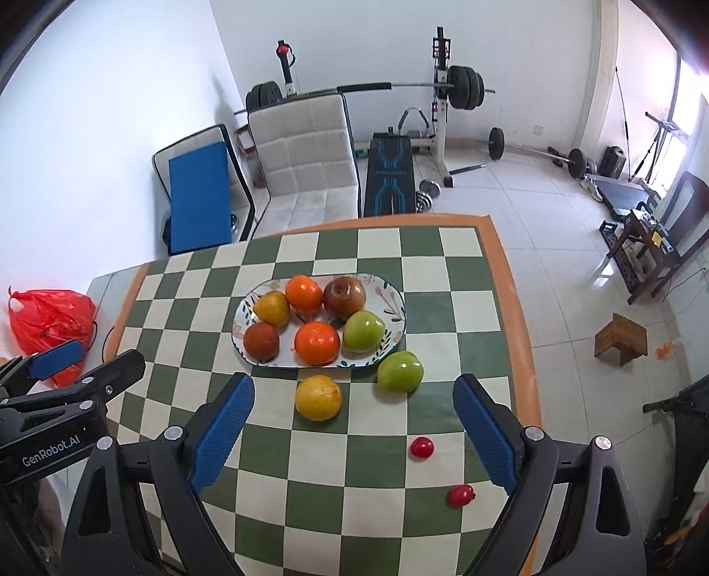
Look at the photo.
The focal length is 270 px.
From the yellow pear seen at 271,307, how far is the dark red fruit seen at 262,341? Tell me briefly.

About 0.054 meters, straight-line.

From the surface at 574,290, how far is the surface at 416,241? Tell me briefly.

About 1.283 meters, straight-line.

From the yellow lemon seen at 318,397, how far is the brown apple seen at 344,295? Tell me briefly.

About 0.144 meters, straight-line.

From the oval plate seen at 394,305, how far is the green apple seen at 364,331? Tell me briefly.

About 0.079 meters, straight-line.

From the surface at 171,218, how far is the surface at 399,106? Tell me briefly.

About 1.737 meters, straight-line.

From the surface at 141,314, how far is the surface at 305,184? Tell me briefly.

About 0.847 meters, straight-line.

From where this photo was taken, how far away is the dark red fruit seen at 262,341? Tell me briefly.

About 0.366 meters from the camera.

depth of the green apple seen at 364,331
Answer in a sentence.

It's about 0.357 meters away.

